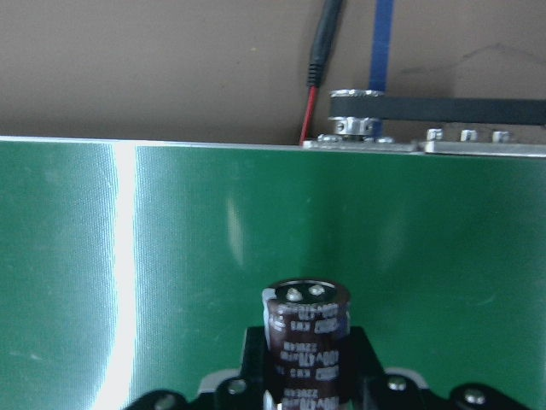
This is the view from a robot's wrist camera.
At which pixel can you see the capacitor, and how far away, in centimeters? Answer: column 307, row 342, 12 cm
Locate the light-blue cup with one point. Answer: I'd need a view that shows the light-blue cup, and this one doesn't.
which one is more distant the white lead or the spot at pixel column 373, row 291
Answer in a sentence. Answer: I'd need a view that shows the white lead, and this one doesn't.
Locate a red lead and estimate the distance from the camera (centimeters). Answer: column 309, row 112, 26 cm
